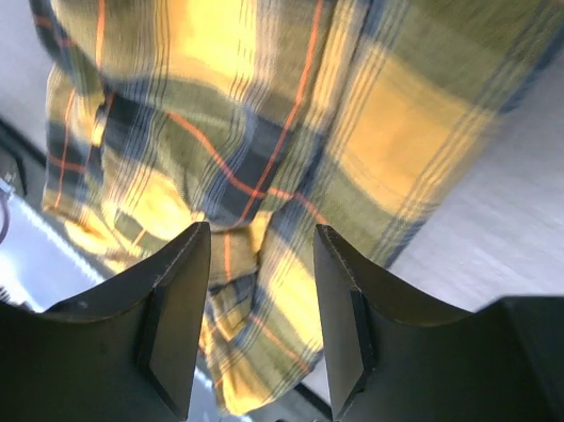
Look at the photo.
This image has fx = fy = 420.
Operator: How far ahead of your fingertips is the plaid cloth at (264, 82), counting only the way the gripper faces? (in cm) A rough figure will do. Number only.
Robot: 7
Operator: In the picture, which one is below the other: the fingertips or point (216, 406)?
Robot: point (216, 406)
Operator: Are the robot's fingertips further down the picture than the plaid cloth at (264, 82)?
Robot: yes
